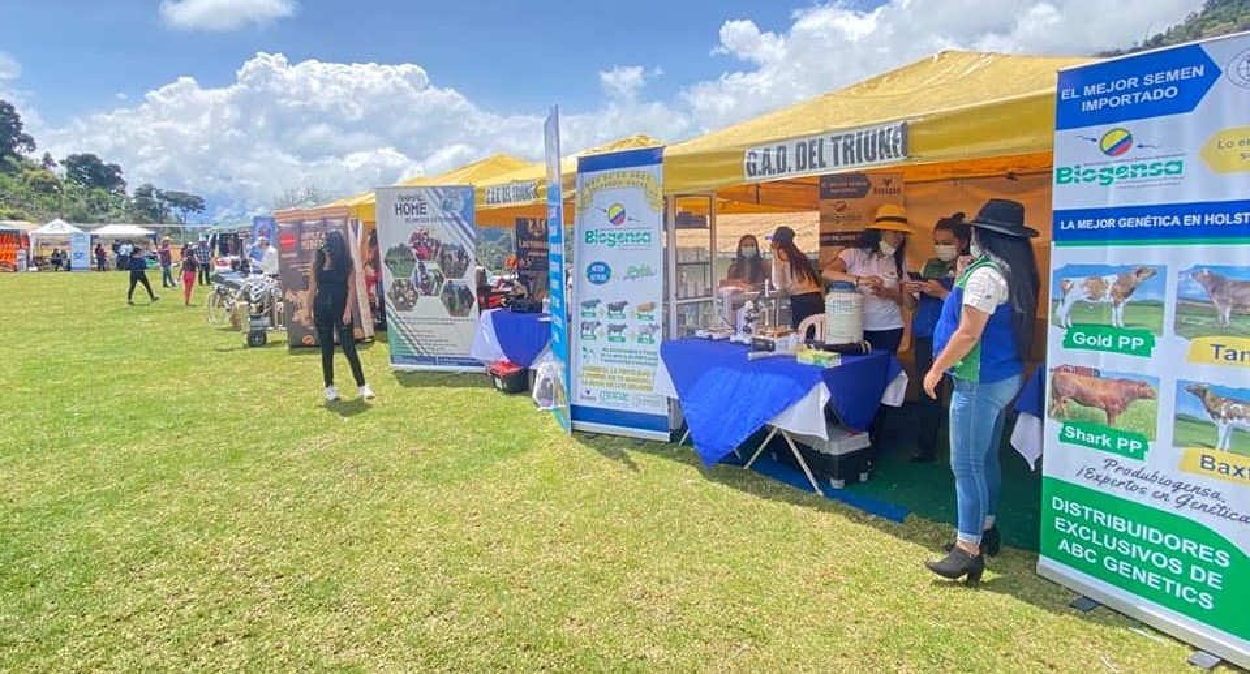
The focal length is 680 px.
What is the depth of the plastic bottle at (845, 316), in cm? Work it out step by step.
Edge pixels: (843, 282), (843, 344)
Actual size ≈ 34.7 cm
Size in pixels = 344 - 282 = 62 px
Distance from the camera = focal length × actual size / size in pixels = 680 × 34.7 / 62 = 380.6 cm
